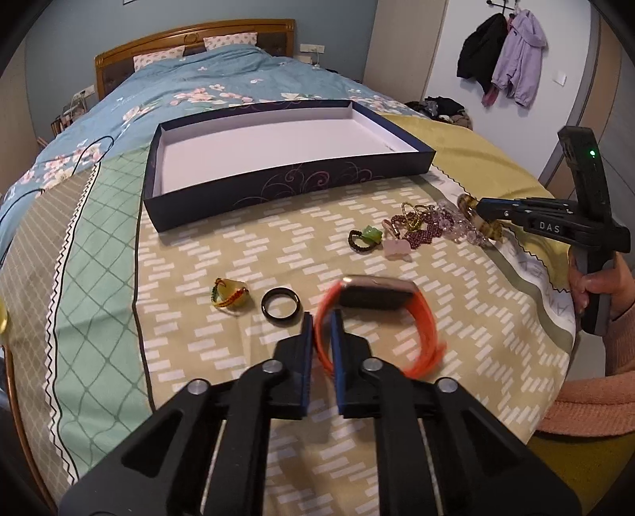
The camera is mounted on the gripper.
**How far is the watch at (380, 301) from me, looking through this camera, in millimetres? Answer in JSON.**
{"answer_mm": 136}

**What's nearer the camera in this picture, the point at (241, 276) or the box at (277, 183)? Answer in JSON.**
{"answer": "point at (241, 276)"}

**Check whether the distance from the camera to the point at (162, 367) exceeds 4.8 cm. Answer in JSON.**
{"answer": true}

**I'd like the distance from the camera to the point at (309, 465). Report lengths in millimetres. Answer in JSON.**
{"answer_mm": 81}

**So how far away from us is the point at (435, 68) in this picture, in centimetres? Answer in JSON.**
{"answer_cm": 137.6}

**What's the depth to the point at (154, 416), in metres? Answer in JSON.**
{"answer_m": 0.048}

